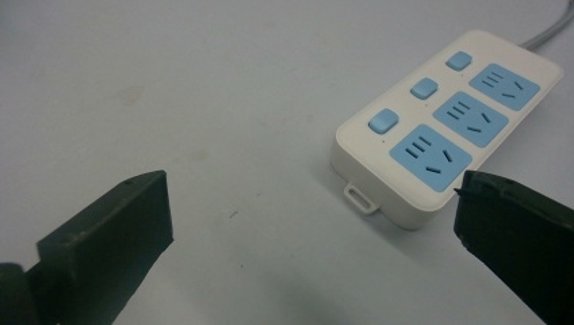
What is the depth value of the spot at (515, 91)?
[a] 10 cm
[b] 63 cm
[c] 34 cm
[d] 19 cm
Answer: [d]
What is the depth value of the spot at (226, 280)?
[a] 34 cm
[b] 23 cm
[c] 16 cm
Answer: [c]
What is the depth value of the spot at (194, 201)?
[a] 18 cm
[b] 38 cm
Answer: [a]
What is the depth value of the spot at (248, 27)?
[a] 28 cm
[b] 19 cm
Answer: [a]
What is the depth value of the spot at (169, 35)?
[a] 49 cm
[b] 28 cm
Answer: [b]
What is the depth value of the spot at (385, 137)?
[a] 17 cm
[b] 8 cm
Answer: [a]
